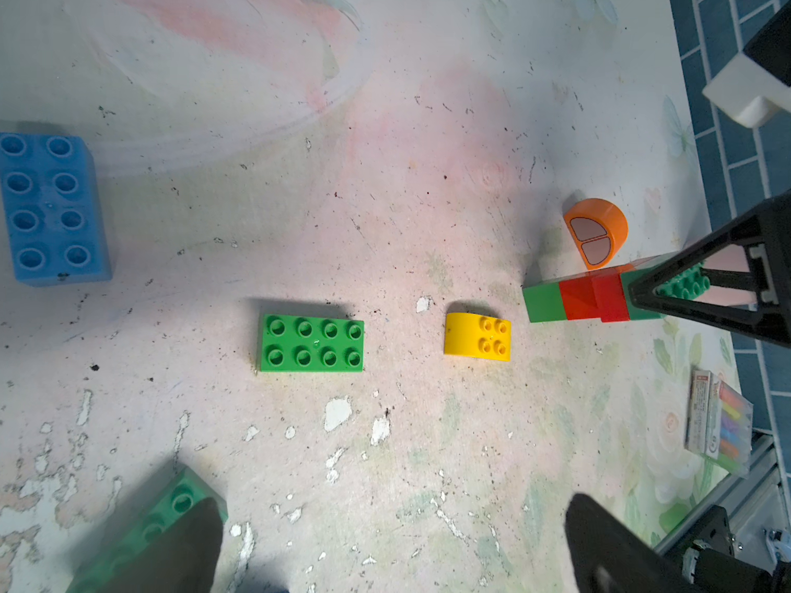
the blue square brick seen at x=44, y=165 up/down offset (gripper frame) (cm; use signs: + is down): -6.8
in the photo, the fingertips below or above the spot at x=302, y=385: below
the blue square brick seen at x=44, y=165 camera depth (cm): 16.3
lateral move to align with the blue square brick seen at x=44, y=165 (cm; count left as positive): +16.1
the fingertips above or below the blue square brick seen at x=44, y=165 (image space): below
